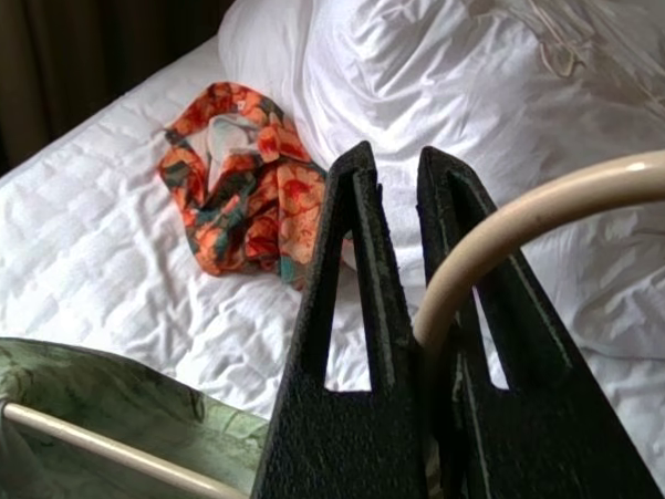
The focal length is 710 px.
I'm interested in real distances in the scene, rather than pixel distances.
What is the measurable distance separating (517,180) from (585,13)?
15.87 inches

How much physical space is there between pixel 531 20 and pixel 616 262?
1.253ft

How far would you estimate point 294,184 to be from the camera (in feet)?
3.586

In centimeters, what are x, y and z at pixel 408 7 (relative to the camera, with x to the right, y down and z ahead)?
(11.1, -35.5, 100.8)

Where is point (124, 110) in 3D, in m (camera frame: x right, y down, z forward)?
(-0.390, -0.264, 1.320)

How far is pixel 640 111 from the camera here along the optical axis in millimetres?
1048

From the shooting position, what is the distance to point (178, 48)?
228.7cm

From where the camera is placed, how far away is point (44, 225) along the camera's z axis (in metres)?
1.115

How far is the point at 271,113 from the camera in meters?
1.186

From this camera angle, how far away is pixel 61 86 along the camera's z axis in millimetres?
1989

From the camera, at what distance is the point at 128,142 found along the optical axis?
1264 millimetres

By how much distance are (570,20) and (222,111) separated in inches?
24.08

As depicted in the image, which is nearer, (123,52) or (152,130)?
(152,130)

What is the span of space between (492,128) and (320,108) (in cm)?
30.4

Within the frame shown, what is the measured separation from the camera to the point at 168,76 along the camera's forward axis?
4.622 ft

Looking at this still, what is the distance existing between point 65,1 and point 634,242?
1582mm

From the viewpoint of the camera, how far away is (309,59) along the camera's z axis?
1182 millimetres

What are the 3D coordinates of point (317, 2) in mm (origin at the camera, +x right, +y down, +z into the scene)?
(-27, -432, 1209)

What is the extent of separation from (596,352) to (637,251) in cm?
16.3
